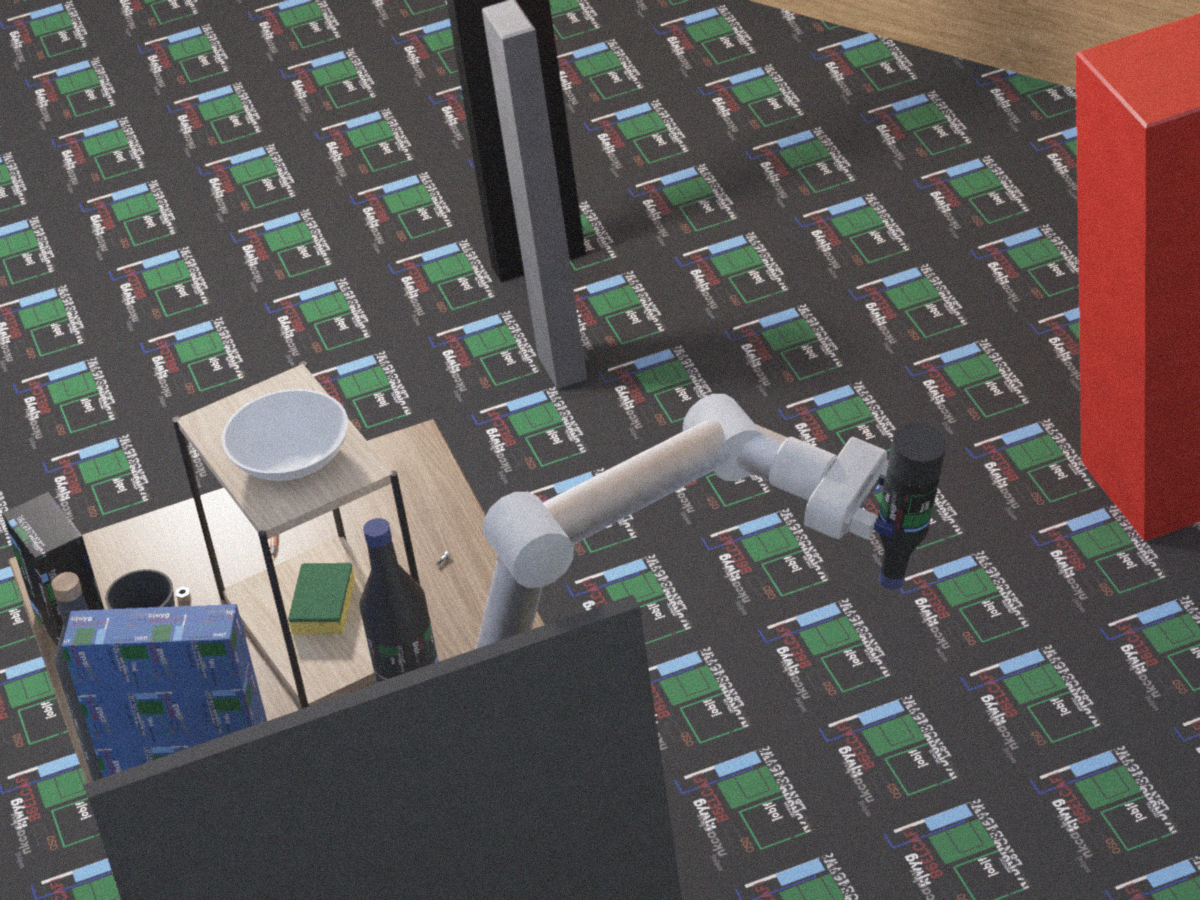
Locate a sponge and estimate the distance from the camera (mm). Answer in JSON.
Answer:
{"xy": [321, 598], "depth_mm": 3804}

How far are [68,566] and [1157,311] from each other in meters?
1.785

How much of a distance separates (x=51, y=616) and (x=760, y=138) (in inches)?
97.81

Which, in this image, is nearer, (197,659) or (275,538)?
(197,659)

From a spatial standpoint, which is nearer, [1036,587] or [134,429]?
[1036,587]

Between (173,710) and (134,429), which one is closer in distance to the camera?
(173,710)

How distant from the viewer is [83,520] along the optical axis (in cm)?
533.7

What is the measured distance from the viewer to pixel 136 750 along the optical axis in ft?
11.589

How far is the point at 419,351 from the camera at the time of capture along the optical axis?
5.577 m

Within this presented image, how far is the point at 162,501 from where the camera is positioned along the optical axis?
5.351 m

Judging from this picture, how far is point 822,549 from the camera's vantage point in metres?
5.082

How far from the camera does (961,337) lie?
5441 mm

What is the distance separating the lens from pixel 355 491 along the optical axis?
3564 millimetres

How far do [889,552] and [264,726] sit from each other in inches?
32.18

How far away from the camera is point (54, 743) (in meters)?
4.945

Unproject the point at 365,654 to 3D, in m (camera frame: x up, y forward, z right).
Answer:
(-0.245, 3.763, -0.281)

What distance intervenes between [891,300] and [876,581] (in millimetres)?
710

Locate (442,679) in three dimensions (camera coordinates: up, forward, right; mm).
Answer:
(-235, 3217, -161)

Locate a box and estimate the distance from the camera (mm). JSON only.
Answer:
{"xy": [48, 557], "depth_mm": 3729}
